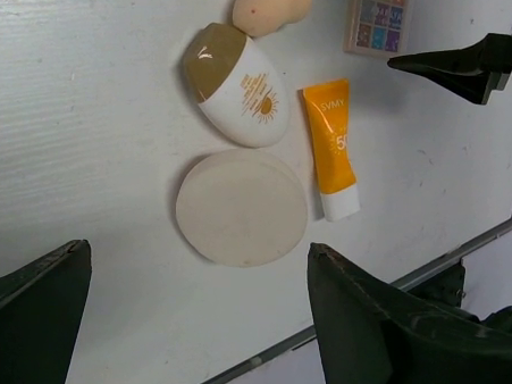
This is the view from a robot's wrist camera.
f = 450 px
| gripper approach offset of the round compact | 0.103m |
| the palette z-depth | 0.373m |
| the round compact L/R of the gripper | Right |
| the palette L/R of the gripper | Right |
